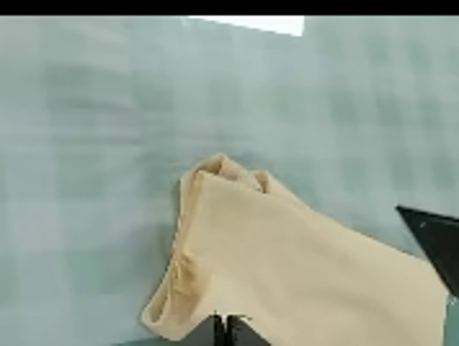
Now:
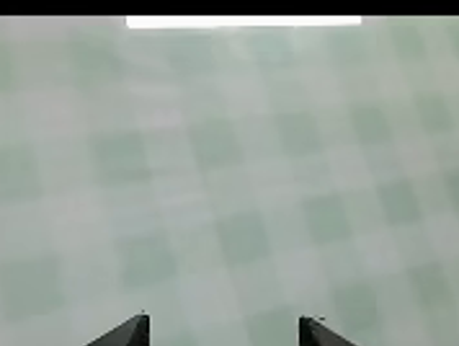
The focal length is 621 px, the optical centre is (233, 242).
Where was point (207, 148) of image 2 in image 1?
[148, 103]
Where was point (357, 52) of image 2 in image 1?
[287, 54]
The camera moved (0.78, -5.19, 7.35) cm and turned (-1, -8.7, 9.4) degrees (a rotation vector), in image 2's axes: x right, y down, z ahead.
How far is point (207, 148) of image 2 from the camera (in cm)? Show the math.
Same point in image 1: (148, 103)
Lens distortion: small
Without the rotation = (148, 103) rotated by (1, 8.7, -9.4) degrees = (220, 101)
Parallax in y = 101 − 148 = -47 px
Pixels from centre = 101 − 242 = -141 px
Depth = (focal length × move down − pixels from centre × move ahead) ÷ parallax = (621 × (-5.19) − (-141) × 7.35) ÷ (-47) = (-3222.99 − (-1036.35)) ÷ (-47) = -2186.64 ÷ (-47) = 46.5 cm
